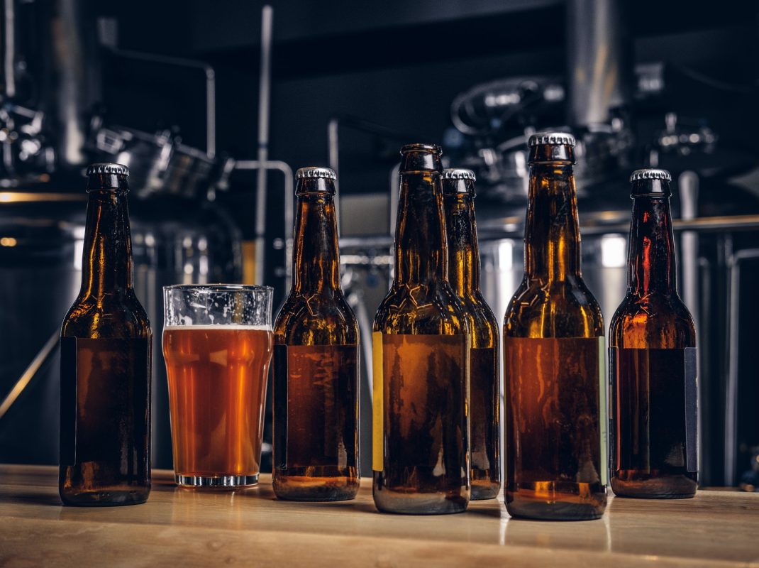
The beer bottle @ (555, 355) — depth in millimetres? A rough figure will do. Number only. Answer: 928
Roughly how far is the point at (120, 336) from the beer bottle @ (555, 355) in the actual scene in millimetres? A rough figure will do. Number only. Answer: 280
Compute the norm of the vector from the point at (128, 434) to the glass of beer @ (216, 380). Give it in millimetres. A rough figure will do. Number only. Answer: 92
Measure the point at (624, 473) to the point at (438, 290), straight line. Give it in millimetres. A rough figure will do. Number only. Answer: 186
